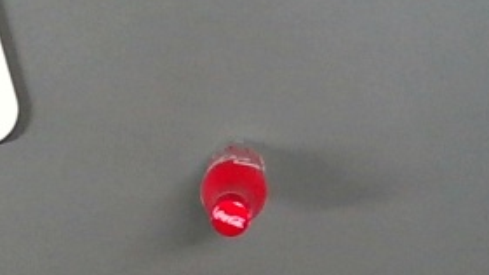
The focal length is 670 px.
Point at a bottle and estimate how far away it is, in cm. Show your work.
Position in the image: (234, 183)
Edge pixels: (200, 190), (267, 190)
Span in the image = 267 - 200 = 67 px
Actual span ≈ 5.3 cm
Distance = focal length * actual span / span in the image = 670 * 5.3 / 67 = 53.0 cm
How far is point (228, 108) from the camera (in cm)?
62.0
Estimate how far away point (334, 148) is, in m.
0.630
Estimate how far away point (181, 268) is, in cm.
65.0
